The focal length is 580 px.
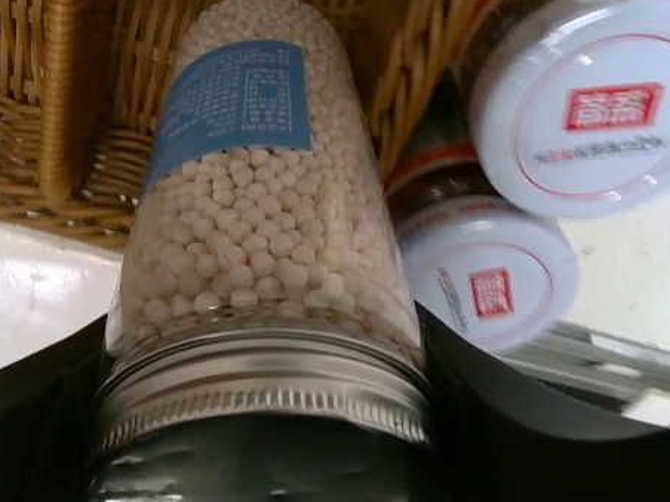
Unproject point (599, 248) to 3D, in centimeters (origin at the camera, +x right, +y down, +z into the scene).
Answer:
(13.3, -0.2, 29.9)

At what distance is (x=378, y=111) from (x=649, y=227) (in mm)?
183

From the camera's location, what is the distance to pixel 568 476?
53 millimetres

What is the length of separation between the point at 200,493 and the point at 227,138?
0.070 metres

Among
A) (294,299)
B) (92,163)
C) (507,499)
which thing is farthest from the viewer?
(92,163)

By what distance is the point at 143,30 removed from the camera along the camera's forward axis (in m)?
0.207

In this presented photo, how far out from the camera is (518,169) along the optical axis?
0.150 m

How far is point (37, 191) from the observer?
0.194 metres

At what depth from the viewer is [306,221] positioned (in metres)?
0.104

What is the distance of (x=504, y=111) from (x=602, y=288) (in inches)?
8.43

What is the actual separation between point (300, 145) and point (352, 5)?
107mm

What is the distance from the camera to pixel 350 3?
0.667 feet

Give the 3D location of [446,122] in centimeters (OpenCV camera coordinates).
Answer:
(3.6, -4.2, 19.0)

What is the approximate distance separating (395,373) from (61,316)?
27.9cm

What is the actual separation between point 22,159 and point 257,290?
15.6 cm

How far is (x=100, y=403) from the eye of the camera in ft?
0.283

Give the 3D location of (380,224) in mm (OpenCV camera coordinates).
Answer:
(9, -5, 117)

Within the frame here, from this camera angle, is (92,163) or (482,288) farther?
(92,163)

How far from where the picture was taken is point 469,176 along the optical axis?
0.575 ft

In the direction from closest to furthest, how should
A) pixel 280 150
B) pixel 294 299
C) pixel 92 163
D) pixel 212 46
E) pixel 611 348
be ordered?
pixel 294 299, pixel 280 150, pixel 212 46, pixel 92 163, pixel 611 348

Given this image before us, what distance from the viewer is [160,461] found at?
0.078m

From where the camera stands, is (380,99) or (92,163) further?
(92,163)
